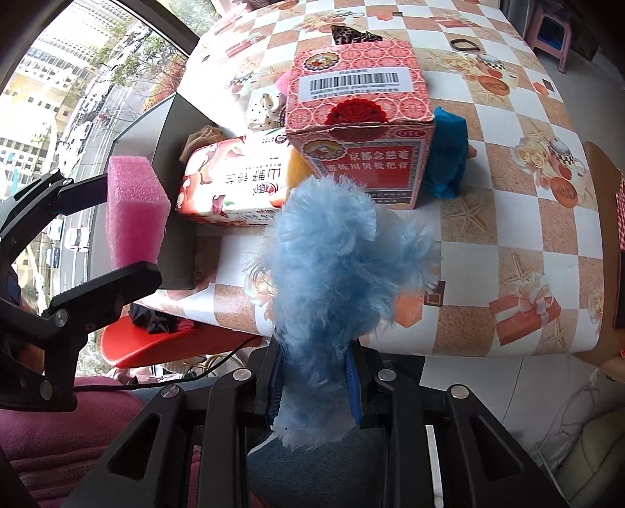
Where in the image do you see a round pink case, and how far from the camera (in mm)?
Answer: Not in the image.
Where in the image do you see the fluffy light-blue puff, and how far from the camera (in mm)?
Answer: (336,266), 101 millimetres
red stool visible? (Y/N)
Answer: Y.
